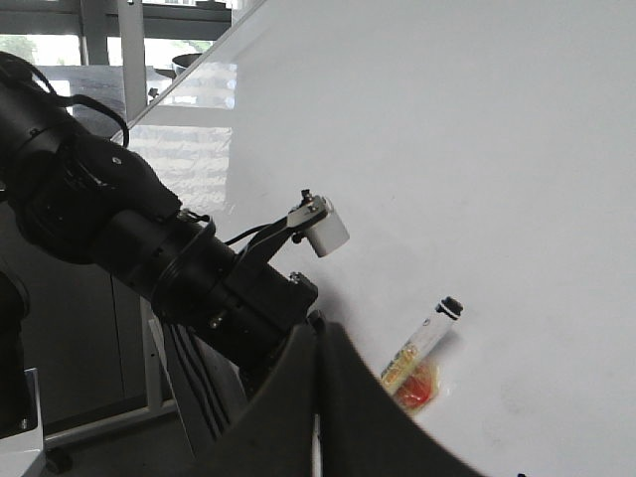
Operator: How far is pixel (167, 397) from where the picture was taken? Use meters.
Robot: 1.322m
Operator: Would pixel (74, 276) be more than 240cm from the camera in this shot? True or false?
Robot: false
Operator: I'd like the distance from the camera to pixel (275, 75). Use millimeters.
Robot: 683mm
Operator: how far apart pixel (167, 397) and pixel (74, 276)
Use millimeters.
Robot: 463mm
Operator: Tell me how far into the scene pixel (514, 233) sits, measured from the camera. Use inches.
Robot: 13.9in
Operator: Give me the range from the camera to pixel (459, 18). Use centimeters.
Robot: 51.3cm
